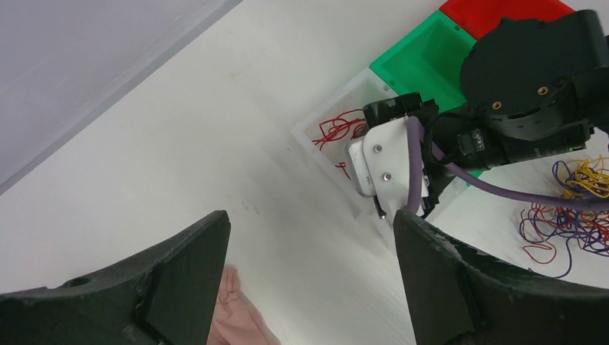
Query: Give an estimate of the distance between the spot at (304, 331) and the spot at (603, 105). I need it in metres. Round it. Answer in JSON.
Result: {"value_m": 0.34}
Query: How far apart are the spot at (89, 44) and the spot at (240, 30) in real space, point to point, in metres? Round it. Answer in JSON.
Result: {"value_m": 0.20}
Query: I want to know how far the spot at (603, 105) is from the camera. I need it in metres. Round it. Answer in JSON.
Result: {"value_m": 0.17}
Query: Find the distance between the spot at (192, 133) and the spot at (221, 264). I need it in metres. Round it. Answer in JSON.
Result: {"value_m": 0.35}
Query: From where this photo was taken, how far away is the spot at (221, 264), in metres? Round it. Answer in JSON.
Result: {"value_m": 0.14}
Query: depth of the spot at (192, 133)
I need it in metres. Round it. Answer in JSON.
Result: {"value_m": 0.45}
